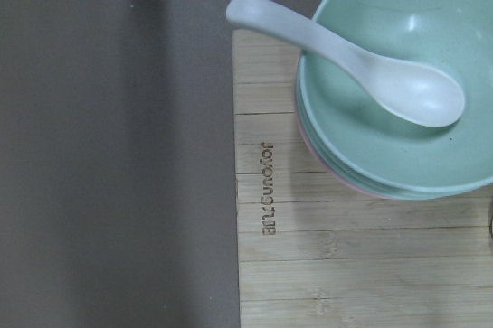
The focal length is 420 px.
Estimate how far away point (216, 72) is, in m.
0.327
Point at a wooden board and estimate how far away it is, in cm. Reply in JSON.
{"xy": [340, 264], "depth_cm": 32.9}
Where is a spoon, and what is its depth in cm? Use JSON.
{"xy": [421, 94], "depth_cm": 25.4}
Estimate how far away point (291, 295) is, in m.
0.330
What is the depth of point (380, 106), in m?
0.266
